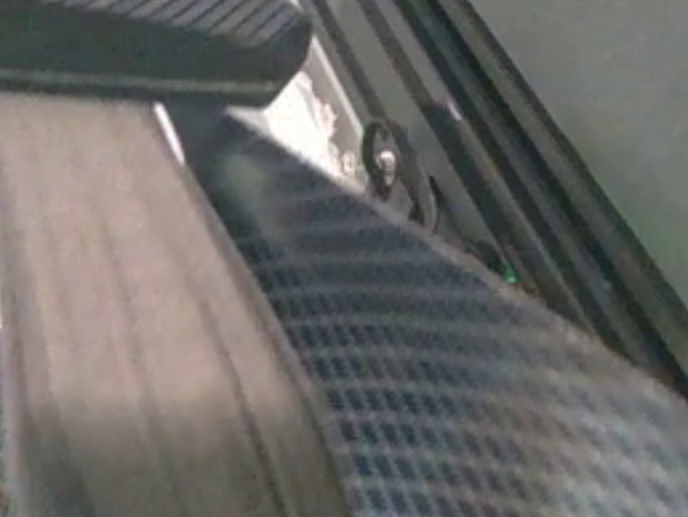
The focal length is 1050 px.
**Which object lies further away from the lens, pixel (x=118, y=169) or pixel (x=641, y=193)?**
pixel (x=641, y=193)

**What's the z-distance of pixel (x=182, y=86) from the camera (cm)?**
9.6

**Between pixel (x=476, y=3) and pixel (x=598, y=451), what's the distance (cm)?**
35.9

